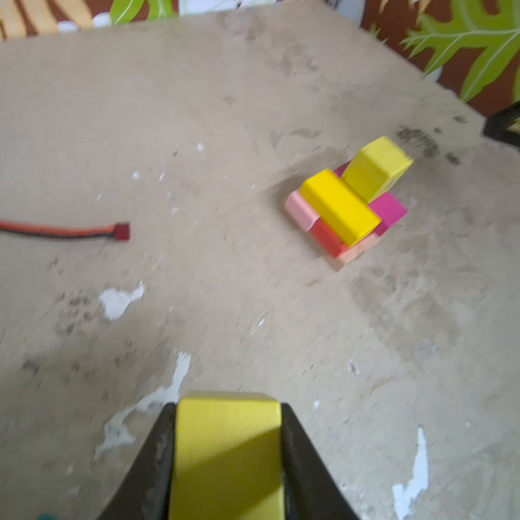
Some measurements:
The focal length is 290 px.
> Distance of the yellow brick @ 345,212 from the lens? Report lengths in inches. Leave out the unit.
8.6
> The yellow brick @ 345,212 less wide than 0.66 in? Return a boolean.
False
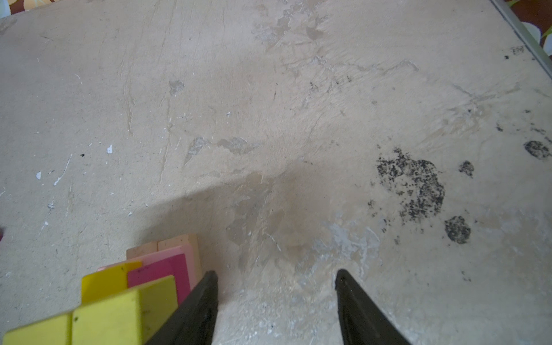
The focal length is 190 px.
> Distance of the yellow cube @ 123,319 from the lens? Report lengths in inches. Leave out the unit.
3.2
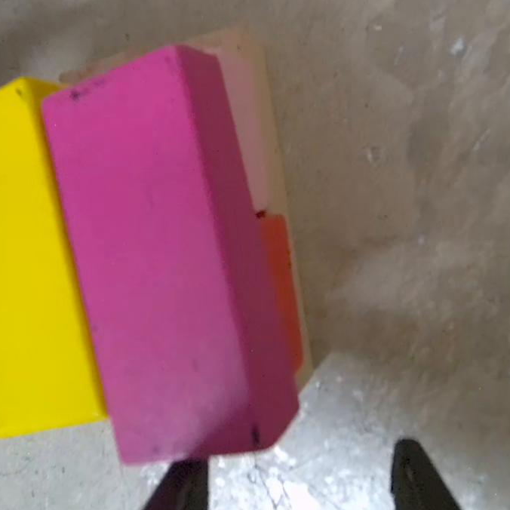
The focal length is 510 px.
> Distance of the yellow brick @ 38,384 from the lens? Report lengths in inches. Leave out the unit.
3.6
